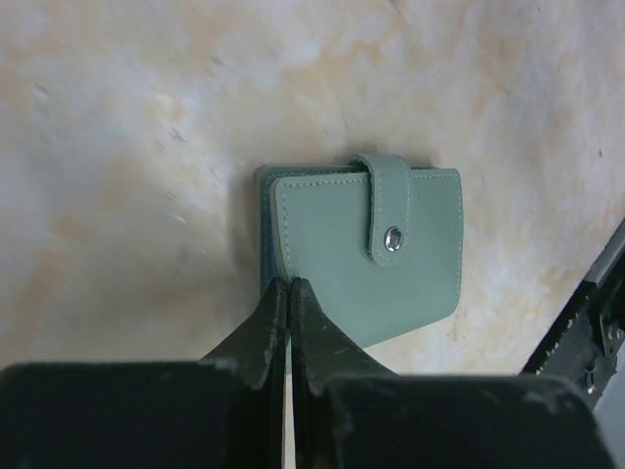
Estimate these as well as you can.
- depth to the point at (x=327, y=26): 16 centimeters
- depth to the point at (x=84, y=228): 12 centimeters
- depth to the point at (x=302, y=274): 15 centimeters
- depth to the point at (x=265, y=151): 15 centimeters
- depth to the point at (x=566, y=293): 34 centimeters
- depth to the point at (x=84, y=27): 11 centimeters
